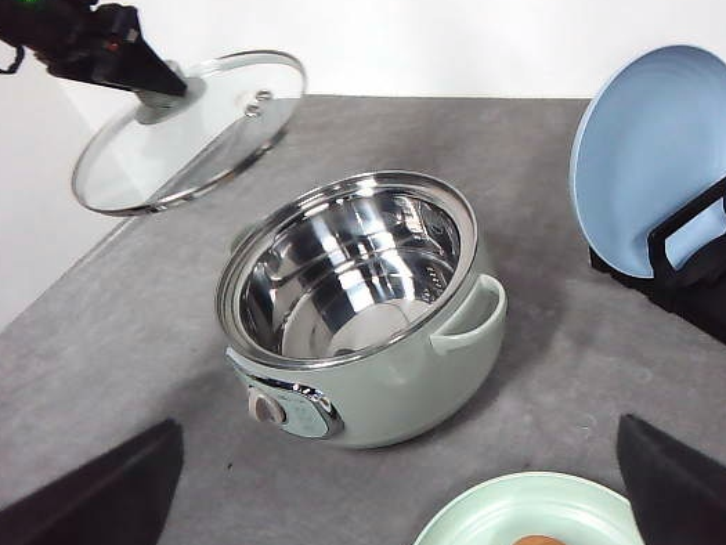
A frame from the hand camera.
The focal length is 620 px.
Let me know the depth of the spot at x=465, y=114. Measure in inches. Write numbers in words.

Thirty-six inches

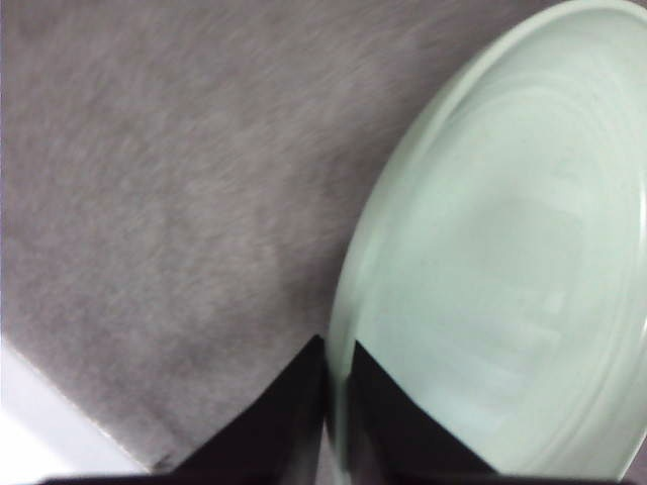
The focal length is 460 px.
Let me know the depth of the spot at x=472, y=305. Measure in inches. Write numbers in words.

Six inches

